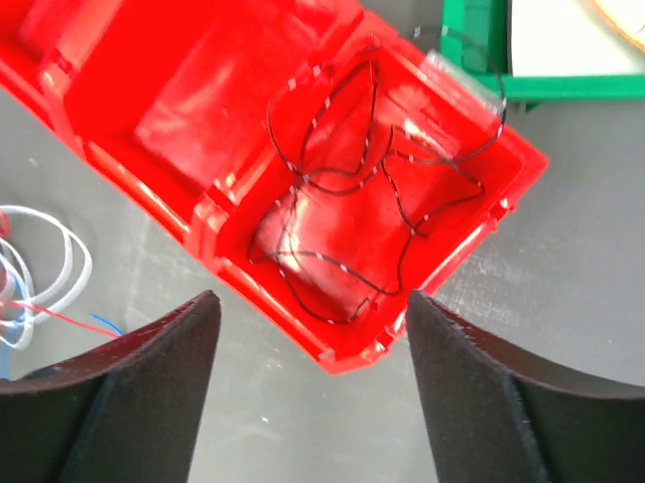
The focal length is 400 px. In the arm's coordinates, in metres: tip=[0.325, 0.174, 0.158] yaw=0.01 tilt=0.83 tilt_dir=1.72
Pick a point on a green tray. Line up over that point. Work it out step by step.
Green tray: at (480, 19)
Where the gripper would land: (343, 263)
Gap right in the picture: about 0.090 m
Gap up in the picture: about 0.165 m
Picture right, in the arm's axes = (cos(yaw), sin(yaw)) = (cos(0.01), sin(0.01)) = (1.000, 0.010)
Picture up, in the arm's axes = (-sin(yaw), cos(yaw)) = (-0.010, 1.000)
Move = gap right * picture right + gap up * picture up = 0.090 * (1.000, 0.010) + 0.165 * (-0.010, 1.000) = (0.088, 0.166) m
Target = tip + move = (0.325, 0.174) + (0.088, 0.166) = (0.413, 0.340) m
Distance to move = sqrt(0.088^2 + 0.166^2) = 0.188 m
Lined up before the move (within 0.02 m)? 0.188 >= 0.02, so no
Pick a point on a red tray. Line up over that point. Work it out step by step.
Red tray: at (227, 113)
Where the gripper would land: (343, 263)
Gap right in the picture: about -0.086 m
Gap up in the picture: about 0.109 m
Picture right, in the arm's axes = (cos(yaw), sin(yaw)) = (cos(0.01), sin(0.01)) = (1.000, 0.010)
Picture up, in the arm's axes = (-sin(yaw), cos(yaw)) = (-0.010, 1.000)
Move = gap right * picture right + gap up * picture up = -0.086 * (1.000, 0.010) + 0.109 * (-0.010, 1.000) = (-0.087, 0.108) m
Target = tip + move = (0.325, 0.174) + (-0.087, 0.108) = (0.238, 0.282) m
Distance to move = sqrt((-0.087)^2 + 0.108^2) = 0.139 m
Lined up before the move (within 0.02 m)? 0.139 >= 0.02, so no
